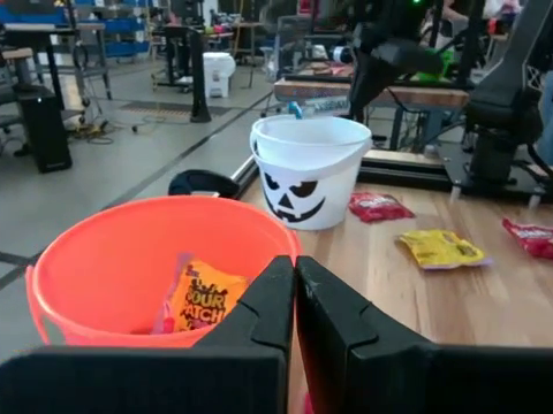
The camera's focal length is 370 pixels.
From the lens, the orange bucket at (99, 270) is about 24.5 cm away.
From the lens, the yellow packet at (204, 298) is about 27.0 cm away.
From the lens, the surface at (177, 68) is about 514.4 cm away.
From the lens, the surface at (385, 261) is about 41.7 cm away.
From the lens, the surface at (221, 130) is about 397.5 cm away.
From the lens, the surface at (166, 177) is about 281.2 cm away.
